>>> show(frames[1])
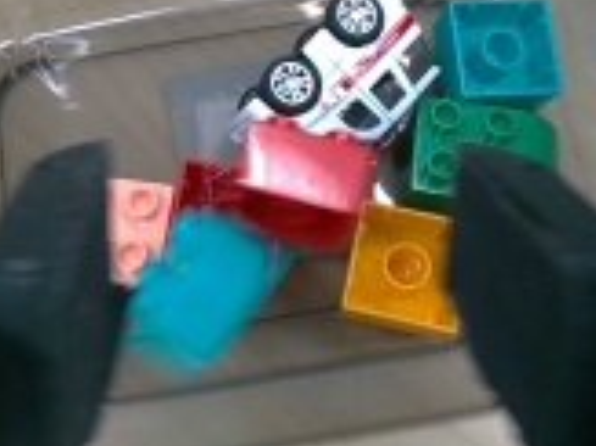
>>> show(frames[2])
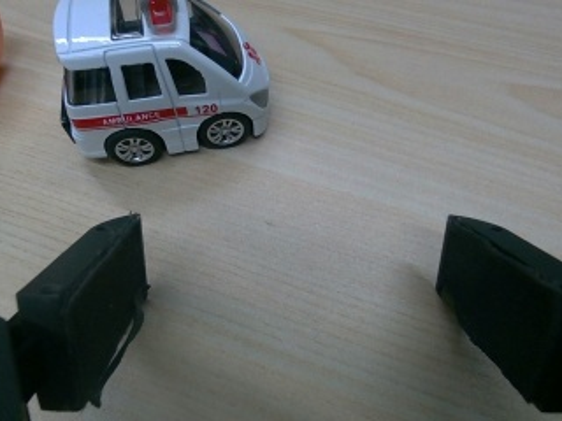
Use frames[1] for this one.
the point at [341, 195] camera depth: 22.1 cm.
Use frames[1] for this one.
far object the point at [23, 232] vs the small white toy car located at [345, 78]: The small white toy car located at [345, 78].
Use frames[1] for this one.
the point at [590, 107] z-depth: 27.4 cm.
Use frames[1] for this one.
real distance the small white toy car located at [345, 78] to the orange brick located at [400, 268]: 5.6 cm.
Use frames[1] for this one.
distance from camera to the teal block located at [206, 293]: 21.6 cm.
